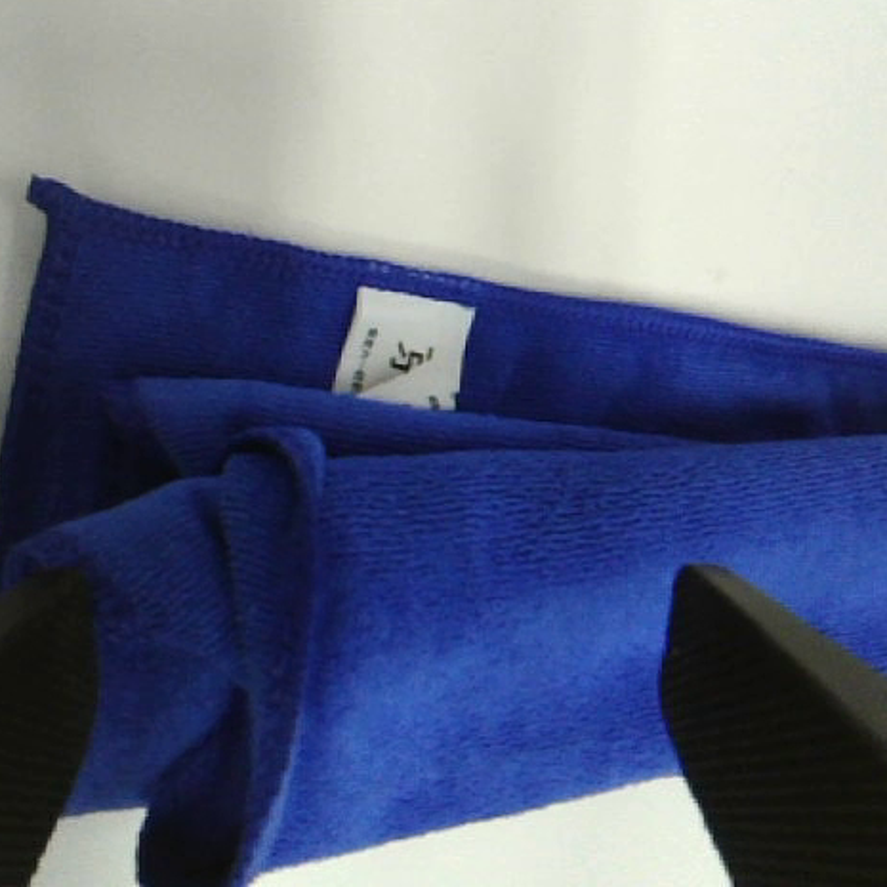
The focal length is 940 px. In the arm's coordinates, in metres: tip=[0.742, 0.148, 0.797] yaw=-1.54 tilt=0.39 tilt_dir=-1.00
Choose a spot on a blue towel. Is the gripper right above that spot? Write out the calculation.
Blue towel: pixel (386, 615)
Going straight down, the gripper lands at: (352, 603)
Offset right in the image ≈ 0.005 m
Offset up in the image ≈ -0.003 m
Image right, in the arm's axes = (cos(yaw), sin(yaw)) = (cos(-1.54), sin(-1.54)) = (0.031, -1.000)
Image up, in the arm's axes = (-sin(yaw), cos(yaw)) = (1.000, 0.031)
Move = offset right · image right + offset up · image up = 0.005 · (0.031, -1.000) + (-0.003) · (1.000, 0.031) = (-0.003, -0.005) m
Target = tip + move = (0.742, 0.148) + (-0.003, -0.005) = (0.739, 0.143) m
Length of the move = √((-0.003)² + (-0.005)²) = 0.006 m
Lined up (within 0.02 m)? 0.006 < 0.02, so yes
